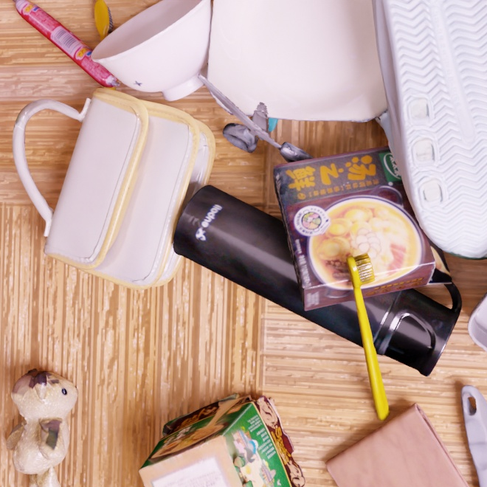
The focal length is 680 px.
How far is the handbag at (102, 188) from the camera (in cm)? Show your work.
Opposite edges: (12, 151), (215, 151)
True span parallel to the image plane ~ 18.1 cm
Span in pixels = 215 - 12 = 203 px
Distance = focal length * true span / span in pixels = 680 * 18.1 / 203 = 60.6 cm
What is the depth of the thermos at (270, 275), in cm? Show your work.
Opposite edges: (183, 208), (452, 331)
True span parallel to the image plane ~ 25.5 cm
Span in pixels = sqrt((452 - 183)**2 + (331 - 208)**2) = 296 px
Distance = focal length * true span / span in pixels = 680 * 25.5 / 296 = 58.6 cm
